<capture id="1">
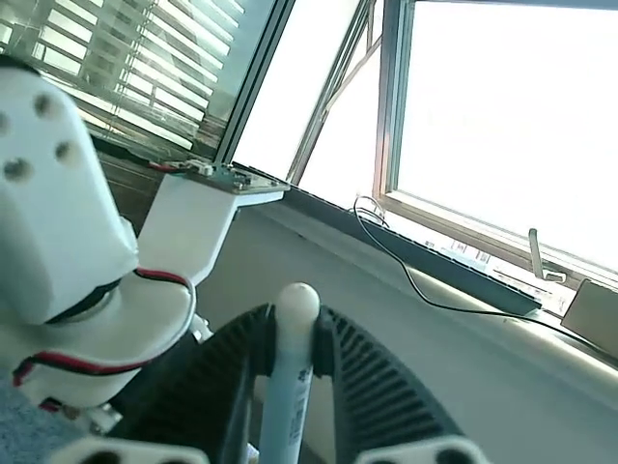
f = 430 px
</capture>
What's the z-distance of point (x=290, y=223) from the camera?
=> 0.597 metres
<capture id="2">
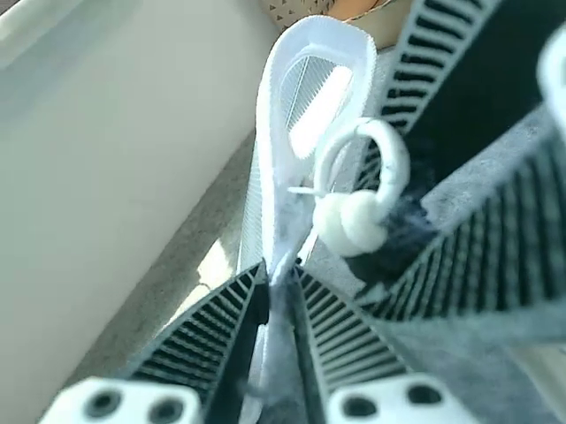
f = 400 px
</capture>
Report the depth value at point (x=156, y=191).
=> 0.489 metres
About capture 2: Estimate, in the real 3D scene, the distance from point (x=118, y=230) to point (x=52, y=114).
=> 0.140 metres
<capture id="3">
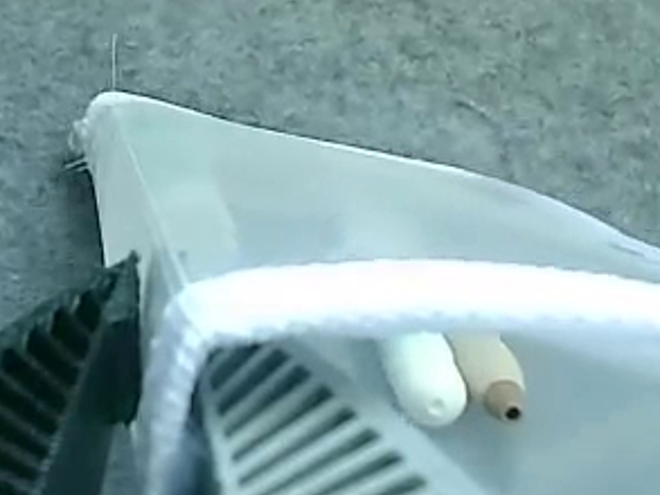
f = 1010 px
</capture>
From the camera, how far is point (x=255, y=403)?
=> 0.107 metres
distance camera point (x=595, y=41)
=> 0.349 metres
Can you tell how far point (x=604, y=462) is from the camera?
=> 0.291 metres
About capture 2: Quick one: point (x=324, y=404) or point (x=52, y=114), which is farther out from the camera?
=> point (x=52, y=114)
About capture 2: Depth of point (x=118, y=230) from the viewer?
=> 0.465 metres
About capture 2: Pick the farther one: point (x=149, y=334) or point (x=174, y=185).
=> point (x=174, y=185)
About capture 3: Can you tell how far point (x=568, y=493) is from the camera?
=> 0.292 metres
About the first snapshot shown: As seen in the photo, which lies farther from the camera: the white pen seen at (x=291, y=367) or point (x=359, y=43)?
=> point (x=359, y=43)
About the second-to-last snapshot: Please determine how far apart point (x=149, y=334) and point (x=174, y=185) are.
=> 0.188 metres
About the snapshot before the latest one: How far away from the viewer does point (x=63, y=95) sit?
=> 0.410 metres
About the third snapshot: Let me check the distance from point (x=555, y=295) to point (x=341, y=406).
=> 0.024 metres
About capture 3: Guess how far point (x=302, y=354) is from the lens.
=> 0.115 metres
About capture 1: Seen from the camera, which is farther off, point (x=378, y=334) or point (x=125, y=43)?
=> point (x=125, y=43)
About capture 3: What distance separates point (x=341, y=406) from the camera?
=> 0.108 metres
